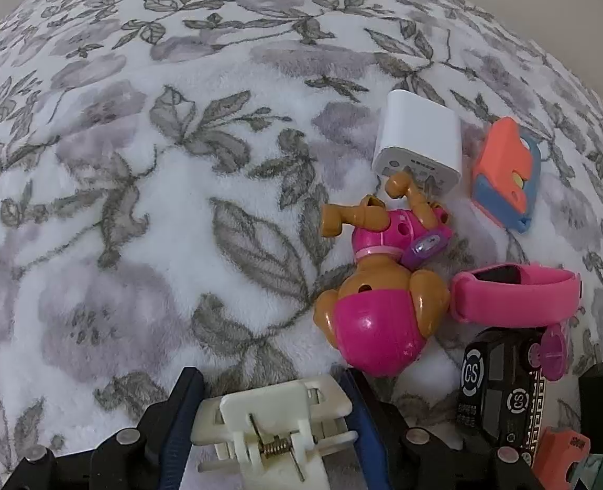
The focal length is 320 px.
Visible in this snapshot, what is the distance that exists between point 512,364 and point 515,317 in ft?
0.062

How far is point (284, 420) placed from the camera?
0.082 m

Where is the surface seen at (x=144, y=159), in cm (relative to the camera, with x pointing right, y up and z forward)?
(-7.9, 4.7, 14.9)

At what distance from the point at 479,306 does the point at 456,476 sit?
0.222 ft

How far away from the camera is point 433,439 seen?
0.069 metres

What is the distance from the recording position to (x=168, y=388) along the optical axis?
11.1 cm

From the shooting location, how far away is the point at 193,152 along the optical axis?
15.2 cm

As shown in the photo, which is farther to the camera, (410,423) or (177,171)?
(177,171)

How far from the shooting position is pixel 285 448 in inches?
3.10

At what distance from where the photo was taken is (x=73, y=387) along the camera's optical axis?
10.5cm

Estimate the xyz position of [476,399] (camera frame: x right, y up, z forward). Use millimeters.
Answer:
(71, -57, 103)

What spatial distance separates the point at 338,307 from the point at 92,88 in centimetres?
21.2

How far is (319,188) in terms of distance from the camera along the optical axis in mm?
150

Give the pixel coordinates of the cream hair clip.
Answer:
[271, 436]

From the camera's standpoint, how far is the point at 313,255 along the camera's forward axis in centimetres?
13.7

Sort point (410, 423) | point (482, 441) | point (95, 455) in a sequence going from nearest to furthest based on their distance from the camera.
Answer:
1. point (95, 455)
2. point (482, 441)
3. point (410, 423)

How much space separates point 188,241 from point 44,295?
0.262ft

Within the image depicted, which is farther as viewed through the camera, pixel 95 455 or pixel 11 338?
pixel 11 338

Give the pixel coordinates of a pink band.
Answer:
[514, 292]

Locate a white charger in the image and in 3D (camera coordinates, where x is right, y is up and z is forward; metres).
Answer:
(420, 145), at (0.054, 0.046, 0.136)
